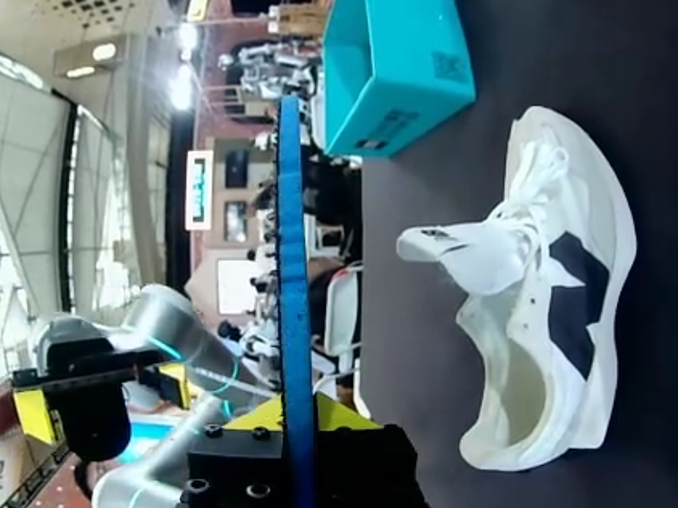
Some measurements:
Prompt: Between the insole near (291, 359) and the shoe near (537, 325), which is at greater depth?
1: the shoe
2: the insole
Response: 1

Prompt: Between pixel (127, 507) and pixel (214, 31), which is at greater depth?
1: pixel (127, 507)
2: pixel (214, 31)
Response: 2

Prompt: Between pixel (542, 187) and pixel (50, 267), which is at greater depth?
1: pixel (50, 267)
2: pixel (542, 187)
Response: 1

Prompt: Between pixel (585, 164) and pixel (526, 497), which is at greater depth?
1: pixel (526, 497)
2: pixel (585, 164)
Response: 1

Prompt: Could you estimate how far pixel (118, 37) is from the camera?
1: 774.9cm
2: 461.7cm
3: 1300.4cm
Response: 2

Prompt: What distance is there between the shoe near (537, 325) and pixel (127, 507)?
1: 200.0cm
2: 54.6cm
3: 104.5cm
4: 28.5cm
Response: 2

